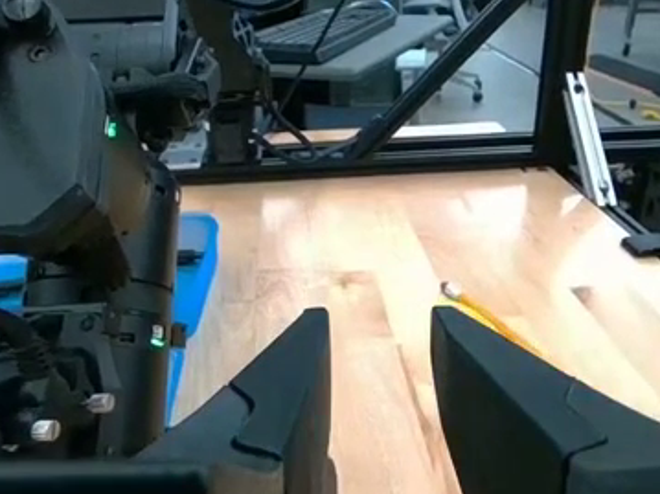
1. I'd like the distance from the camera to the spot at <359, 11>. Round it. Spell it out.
One hundred sixteen centimetres
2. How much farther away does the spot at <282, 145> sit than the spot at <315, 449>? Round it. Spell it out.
Fifty-nine centimetres
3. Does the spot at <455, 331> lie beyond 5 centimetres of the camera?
Yes
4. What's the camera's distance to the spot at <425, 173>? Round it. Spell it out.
Sixty-four centimetres
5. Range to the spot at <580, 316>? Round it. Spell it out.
Forty-one centimetres
